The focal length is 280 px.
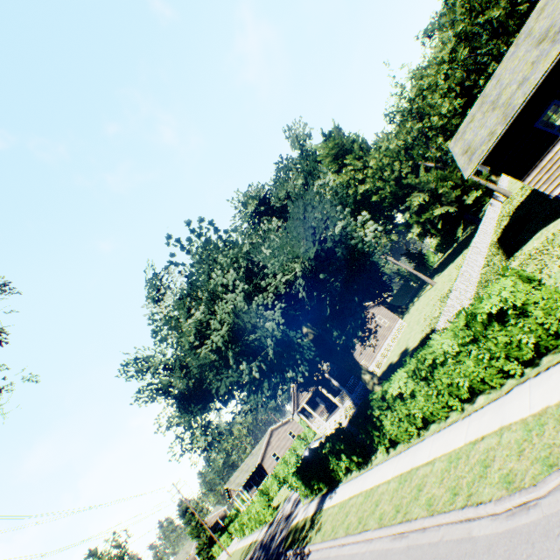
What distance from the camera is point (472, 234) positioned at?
130 ft

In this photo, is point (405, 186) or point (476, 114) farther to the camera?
point (405, 186)

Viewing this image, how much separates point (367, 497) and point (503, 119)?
16953 mm

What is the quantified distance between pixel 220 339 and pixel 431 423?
28.7 ft

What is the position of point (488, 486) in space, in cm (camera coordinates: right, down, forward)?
(452, 449, 607)

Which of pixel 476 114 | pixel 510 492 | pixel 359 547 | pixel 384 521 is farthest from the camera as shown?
pixel 476 114

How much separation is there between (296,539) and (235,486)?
124ft

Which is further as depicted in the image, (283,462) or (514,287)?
(283,462)

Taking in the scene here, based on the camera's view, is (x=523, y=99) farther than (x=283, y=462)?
No

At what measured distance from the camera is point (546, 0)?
13156 mm

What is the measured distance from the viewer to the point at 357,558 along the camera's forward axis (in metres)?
9.09

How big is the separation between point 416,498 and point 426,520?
108cm

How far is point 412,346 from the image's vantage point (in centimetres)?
2427

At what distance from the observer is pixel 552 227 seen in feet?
44.1

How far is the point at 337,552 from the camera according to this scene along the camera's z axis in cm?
1066

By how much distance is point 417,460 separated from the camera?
964cm

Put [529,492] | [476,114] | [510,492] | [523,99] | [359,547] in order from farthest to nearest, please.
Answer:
1. [476,114]
2. [523,99]
3. [359,547]
4. [510,492]
5. [529,492]

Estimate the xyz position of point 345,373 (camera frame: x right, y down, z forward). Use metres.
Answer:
(8.03, 11.48, 34.50)

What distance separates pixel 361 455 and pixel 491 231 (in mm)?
23423

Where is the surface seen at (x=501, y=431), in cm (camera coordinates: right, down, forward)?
(544, 372, 687)

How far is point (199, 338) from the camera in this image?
420 inches

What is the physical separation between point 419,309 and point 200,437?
106 feet

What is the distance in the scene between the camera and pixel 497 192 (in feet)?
108
